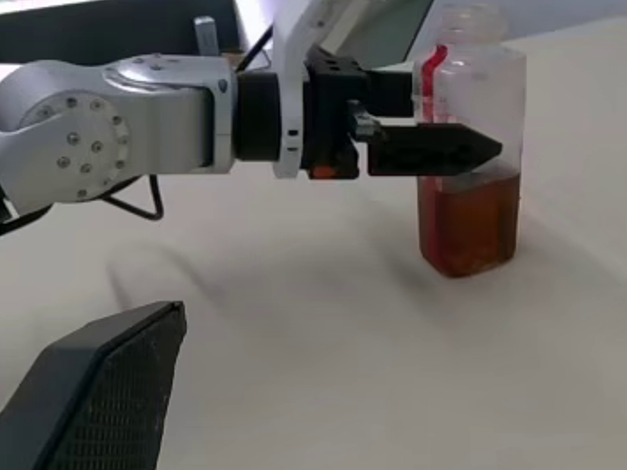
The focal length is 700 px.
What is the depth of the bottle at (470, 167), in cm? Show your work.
Real size ≈ 15.5 cm
Opposite edges: (470, 6), (470, 275)
Size in pixels = 275 - 6 = 269 px
Depth = focal length × real size / size in pixels = 700 × 15.5 / 269 = 40.3 cm
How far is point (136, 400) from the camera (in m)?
0.081
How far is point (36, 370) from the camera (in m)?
0.074
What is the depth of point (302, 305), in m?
0.410
